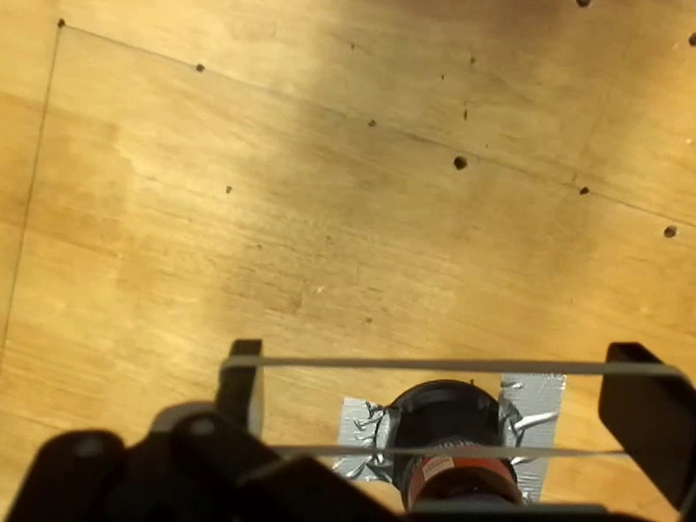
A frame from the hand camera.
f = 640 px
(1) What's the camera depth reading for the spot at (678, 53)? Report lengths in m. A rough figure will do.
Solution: It's roughly 0.45 m from the lens.
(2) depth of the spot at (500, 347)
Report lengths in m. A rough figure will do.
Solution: It's about 0.49 m away.
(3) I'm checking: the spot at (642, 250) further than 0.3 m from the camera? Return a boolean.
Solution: true
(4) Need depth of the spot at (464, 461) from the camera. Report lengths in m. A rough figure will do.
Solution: Roughly 0.41 m.
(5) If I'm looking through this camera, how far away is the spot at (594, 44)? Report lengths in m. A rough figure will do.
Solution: The spot at (594, 44) sits about 0.45 m away.
